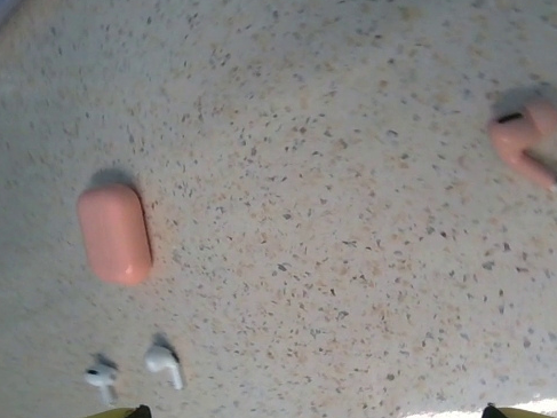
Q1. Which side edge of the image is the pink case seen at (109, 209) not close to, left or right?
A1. Right.

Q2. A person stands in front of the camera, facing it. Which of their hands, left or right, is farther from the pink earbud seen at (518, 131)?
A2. Right.

